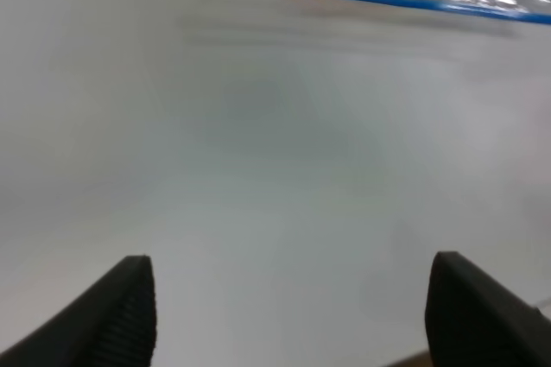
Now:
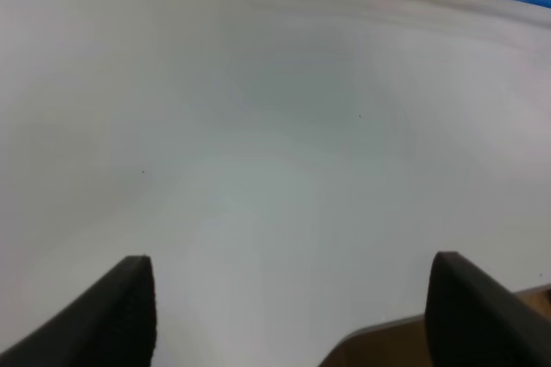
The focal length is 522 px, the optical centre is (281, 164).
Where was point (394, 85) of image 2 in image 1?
[345, 114]
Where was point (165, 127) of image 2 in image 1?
[107, 184]
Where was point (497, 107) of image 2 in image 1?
[450, 128]
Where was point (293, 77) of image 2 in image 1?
[240, 114]
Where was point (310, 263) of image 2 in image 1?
[276, 321]
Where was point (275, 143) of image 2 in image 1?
[229, 190]
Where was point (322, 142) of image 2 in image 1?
[277, 183]
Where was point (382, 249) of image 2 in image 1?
[349, 297]
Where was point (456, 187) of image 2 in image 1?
[417, 219]
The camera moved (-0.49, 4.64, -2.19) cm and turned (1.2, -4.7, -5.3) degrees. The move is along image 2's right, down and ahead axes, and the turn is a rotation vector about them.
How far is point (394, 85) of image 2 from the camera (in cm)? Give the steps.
Match in image 1: (345, 114)
Lens distortion: small
With the camera's turn undone = (345, 114) rotated by (-1.2, 4.7, 5.3) degrees = (393, 133)
Disparity in y = 133 - 85 = 48 px
Pixels from centre = 133 - 164 = -31 px
Depth = (focal length * move down - pixels from centre * move ahead) / disparity = (522 * 4.64 - (-31) * (-2.19)) / 48 = (2422.08 - 67.89) / 48 = 2354.19 / 48 = 49.0 cm
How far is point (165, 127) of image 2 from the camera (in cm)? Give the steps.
Match in image 1: (107, 184)
Lens distortion: small
With the camera's turn undone = (107, 184) rotated by (-1.2, 4.7, 5.3) degrees = (152, 181)
Disparity in y = 181 - 127 = 54 px
Pixels from centre = 181 - 164 = 17 px
Depth = (focal length * move down - pixels from centre * move ahead) / disparity = (522 * 4.64 - 17 * (-2.19)) / 54 = (2422.08 - (-37.23)) / 54 = 2459.31 / 54 = 45.5 cm
